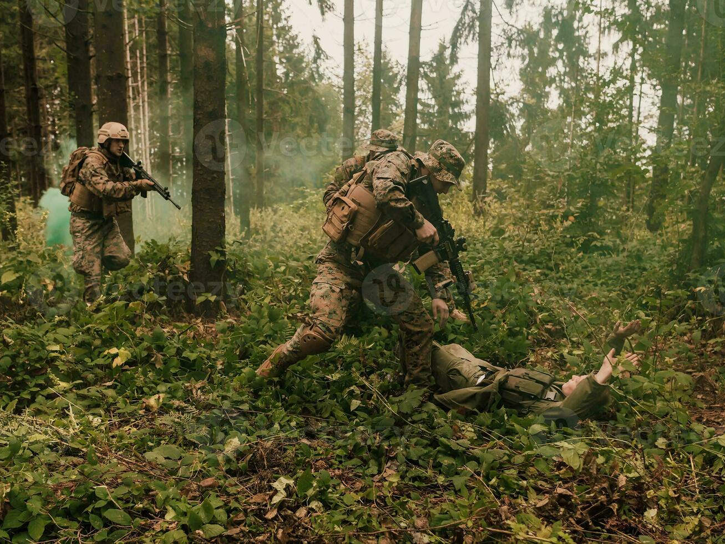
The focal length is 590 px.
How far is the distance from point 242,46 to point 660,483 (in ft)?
42.6

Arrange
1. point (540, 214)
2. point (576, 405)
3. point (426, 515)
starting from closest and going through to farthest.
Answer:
point (426, 515)
point (576, 405)
point (540, 214)

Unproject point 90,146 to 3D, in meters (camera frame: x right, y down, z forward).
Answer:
(-3.72, -1.71, 8.01)

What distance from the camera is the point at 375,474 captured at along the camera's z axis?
3261 mm

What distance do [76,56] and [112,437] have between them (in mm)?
6836

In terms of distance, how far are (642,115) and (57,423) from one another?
24.9 metres

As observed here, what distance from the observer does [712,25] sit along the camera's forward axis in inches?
454

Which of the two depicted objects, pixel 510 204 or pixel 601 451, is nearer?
pixel 601 451

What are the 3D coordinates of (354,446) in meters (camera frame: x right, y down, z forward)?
(-0.05, 1.01, 3.43)

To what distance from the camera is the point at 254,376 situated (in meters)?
4.11

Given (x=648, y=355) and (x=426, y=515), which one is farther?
(x=648, y=355)

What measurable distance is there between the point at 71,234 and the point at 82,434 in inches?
133

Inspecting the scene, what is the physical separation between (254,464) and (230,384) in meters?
1.01

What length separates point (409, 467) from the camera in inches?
132

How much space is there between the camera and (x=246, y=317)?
5.34 metres

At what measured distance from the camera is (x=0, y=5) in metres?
16.4

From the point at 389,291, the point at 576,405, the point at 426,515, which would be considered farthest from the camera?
the point at 389,291

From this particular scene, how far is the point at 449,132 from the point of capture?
2304 centimetres

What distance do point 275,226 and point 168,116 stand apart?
6015 mm

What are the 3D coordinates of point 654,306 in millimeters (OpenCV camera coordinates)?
(2936, 348, 5951)

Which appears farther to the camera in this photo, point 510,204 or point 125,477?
point 510,204

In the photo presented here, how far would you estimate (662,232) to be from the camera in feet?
28.7

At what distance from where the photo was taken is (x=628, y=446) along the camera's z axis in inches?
138
